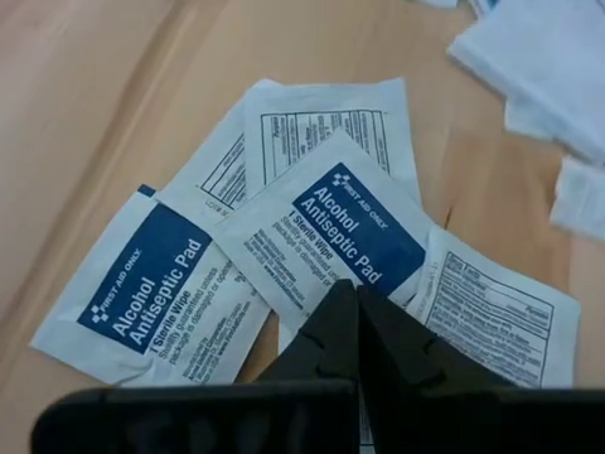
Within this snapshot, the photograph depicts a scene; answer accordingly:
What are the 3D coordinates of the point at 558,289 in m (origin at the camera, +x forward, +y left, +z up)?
(0.097, -0.063, -0.015)

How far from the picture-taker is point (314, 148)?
111mm

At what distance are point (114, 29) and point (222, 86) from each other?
3.2 centimetres

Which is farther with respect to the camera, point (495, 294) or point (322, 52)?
point (322, 52)

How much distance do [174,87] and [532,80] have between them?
9.7 centimetres

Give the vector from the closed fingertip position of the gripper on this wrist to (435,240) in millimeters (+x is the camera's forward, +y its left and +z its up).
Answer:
(-6, -18, 17)

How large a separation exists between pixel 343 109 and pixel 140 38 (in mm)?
58

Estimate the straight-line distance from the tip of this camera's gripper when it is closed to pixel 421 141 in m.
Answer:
0.047

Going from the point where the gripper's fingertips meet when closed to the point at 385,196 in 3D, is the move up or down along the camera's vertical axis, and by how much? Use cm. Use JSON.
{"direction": "up", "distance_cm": 2.8}

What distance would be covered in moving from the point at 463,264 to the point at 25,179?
0.108 meters

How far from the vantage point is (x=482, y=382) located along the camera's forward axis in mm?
58

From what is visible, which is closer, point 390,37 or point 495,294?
point 495,294

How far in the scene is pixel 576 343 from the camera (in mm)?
93

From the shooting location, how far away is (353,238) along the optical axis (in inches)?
4.09

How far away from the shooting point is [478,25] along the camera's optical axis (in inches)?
4.45

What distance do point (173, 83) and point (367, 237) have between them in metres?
0.066

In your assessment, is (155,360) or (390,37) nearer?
(155,360)

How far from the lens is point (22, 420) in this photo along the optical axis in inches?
3.34

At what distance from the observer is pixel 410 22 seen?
4.70 inches

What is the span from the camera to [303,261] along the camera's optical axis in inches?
3.99

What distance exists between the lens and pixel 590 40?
4.31 inches

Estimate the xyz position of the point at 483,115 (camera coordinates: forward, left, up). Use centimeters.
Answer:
(11.0, -5.0, 3.1)

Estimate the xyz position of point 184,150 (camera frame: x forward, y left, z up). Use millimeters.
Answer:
(109, 31, 20)

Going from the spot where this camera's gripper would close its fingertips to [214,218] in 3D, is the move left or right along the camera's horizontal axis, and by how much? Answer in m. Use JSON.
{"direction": "left", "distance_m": 0.038}
